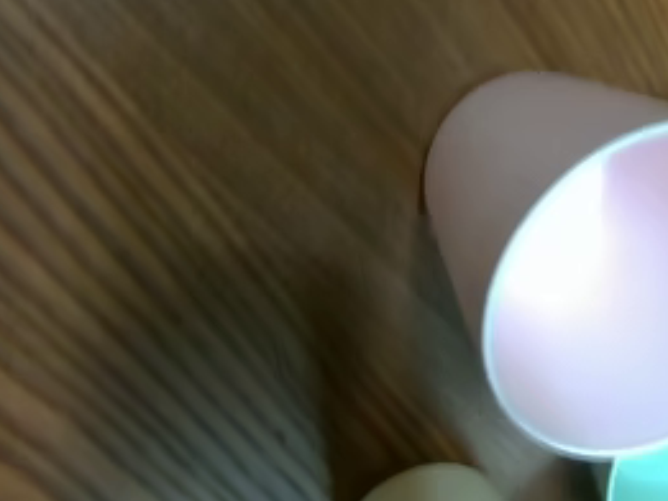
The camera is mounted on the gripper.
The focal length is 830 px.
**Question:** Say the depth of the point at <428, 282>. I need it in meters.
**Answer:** 0.24

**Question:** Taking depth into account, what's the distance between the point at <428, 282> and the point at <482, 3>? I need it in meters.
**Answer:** 0.08

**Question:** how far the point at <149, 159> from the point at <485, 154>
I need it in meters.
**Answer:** 0.09

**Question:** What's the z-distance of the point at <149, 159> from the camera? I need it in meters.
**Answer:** 0.22

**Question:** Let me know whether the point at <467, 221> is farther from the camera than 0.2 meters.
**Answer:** No

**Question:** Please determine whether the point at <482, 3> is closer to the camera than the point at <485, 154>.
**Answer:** No

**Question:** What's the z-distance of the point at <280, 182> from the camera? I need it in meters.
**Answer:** 0.22

